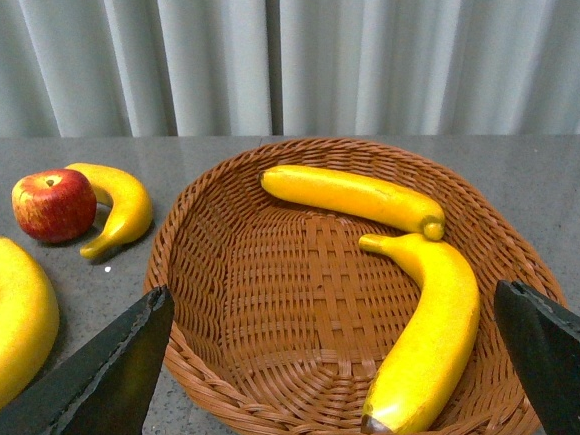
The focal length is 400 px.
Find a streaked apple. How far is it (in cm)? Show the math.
Position in the image: (52, 201)
Edges: (46, 171), (63, 240)
Size in pixels = √((63 - 46)² + (240 - 171)²) = 71 px
Physical size ≈ 6.7 cm
Distance from the camera = focal length × physical size / size in pixels = 400 × 6.7 / 71 = 37.7 cm
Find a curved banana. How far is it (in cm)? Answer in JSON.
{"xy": [10, 351], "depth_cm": 23.5}
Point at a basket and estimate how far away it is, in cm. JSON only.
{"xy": [290, 314], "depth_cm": 29.1}
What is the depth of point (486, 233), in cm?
30.2
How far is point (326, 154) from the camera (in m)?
0.430
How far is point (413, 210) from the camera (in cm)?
33.8
